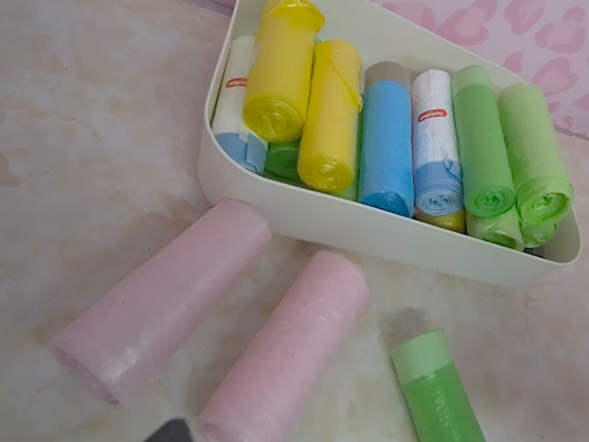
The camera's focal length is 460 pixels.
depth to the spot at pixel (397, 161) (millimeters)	364
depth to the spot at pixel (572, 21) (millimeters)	514
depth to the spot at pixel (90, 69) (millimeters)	422
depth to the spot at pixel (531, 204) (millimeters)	363
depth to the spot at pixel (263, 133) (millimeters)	378
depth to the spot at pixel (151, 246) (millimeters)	365
